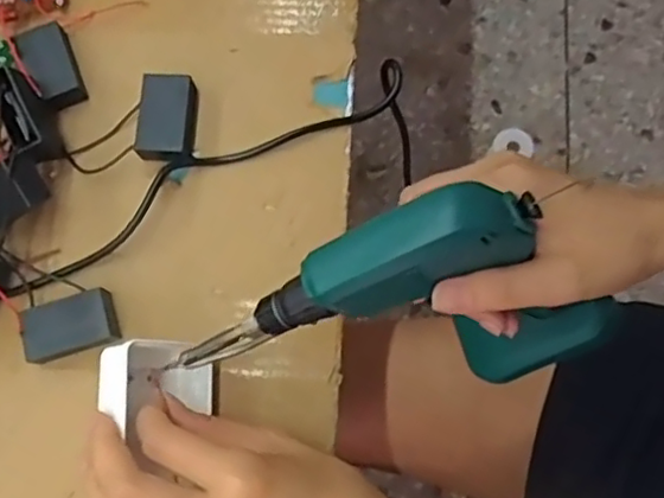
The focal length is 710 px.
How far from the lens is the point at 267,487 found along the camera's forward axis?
31.0 cm

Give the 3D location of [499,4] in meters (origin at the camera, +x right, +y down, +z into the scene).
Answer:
(0.290, -0.423, 1.232)

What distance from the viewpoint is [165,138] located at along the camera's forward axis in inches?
16.08

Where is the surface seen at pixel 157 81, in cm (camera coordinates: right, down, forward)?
(-10.2, -9.8, 41.7)

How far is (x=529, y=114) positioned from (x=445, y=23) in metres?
0.21

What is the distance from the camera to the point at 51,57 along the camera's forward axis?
1.397 ft

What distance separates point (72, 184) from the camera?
421 millimetres

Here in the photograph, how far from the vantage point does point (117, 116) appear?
42.8cm

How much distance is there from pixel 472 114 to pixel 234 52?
819 millimetres

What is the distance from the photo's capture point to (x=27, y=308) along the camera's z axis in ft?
1.30

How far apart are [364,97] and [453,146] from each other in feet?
0.56

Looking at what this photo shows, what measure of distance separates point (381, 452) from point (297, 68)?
0.943 feet

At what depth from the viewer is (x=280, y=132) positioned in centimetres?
42.3

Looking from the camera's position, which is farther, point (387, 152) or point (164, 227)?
point (387, 152)

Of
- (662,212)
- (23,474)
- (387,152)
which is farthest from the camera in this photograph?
(387,152)

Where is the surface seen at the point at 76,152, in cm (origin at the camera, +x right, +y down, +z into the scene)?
(-15.3, -5.8, 42.5)

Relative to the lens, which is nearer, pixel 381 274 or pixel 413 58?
pixel 381 274

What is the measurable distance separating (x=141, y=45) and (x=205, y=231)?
0.13m

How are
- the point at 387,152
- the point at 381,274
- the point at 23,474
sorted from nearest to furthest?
1. the point at 381,274
2. the point at 23,474
3. the point at 387,152

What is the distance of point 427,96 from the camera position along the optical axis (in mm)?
1187

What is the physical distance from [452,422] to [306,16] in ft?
0.96

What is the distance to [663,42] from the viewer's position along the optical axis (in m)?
1.20
